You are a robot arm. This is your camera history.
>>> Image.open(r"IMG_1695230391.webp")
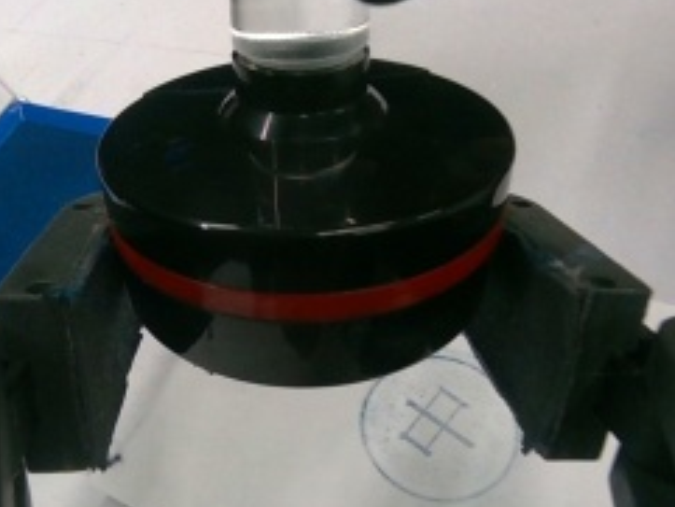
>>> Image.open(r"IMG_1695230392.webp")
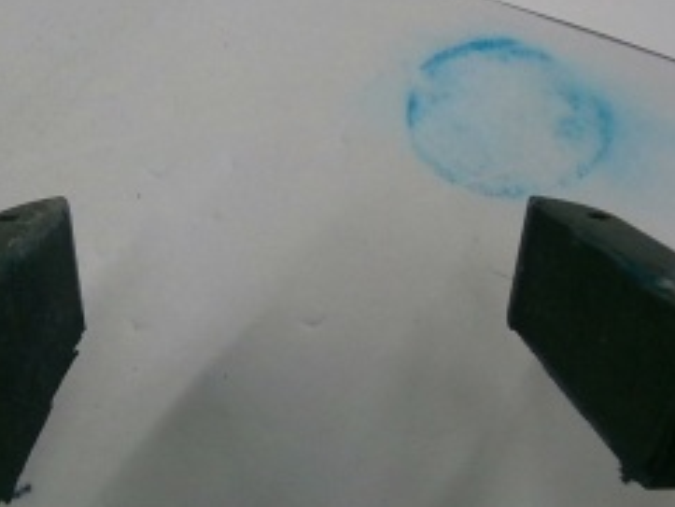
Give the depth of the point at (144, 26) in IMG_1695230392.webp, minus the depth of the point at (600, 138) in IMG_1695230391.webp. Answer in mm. -44 millimeters
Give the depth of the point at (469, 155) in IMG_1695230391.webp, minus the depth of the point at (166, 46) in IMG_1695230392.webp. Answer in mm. -89 millimeters
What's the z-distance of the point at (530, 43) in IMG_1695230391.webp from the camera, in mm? 250 millimeters
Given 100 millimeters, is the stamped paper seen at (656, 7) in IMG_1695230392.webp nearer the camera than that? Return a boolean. false
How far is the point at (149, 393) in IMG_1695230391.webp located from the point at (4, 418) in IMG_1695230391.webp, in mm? 118 millimeters
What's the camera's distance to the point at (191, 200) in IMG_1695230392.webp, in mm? 139 millimeters
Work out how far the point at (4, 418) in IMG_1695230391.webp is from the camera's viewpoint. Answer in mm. 58 millimeters
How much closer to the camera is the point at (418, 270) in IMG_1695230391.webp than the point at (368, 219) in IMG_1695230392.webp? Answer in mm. 64 millimeters
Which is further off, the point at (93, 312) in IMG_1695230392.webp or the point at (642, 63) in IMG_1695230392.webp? the point at (642, 63) in IMG_1695230392.webp
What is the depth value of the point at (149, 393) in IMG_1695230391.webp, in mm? 172 millimeters
